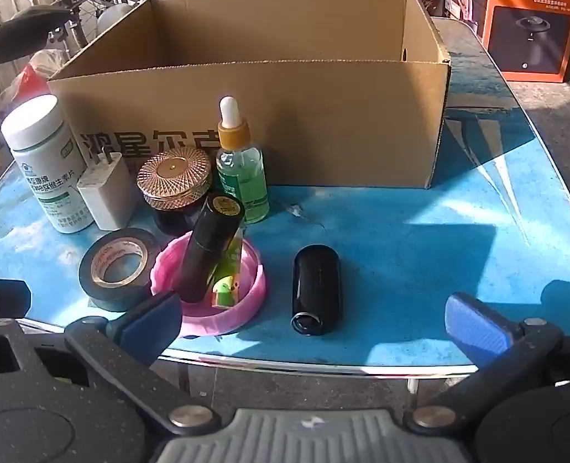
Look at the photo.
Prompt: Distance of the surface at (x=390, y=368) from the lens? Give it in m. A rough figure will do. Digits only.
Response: 0.23

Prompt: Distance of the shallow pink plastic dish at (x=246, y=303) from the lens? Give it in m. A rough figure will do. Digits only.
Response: 0.24

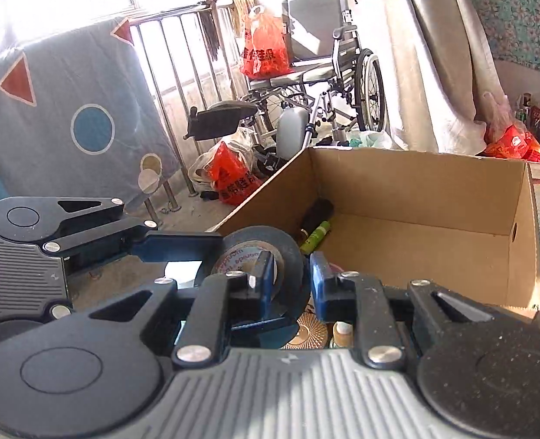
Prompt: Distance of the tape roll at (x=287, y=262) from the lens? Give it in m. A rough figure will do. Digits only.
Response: 0.15

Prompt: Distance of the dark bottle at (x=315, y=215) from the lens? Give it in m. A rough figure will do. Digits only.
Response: 0.49

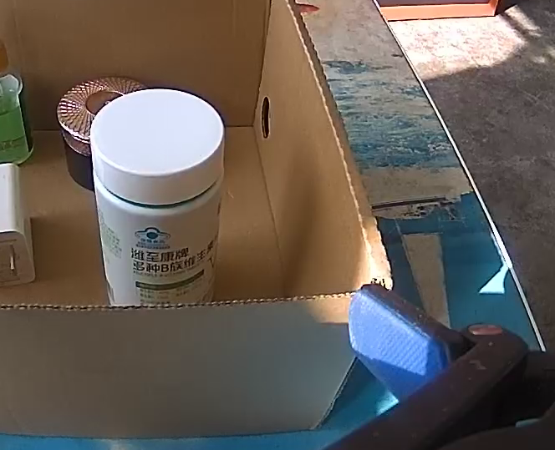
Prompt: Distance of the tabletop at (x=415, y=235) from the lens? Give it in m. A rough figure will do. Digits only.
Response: 0.37

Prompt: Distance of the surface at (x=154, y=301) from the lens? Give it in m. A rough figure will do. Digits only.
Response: 0.28

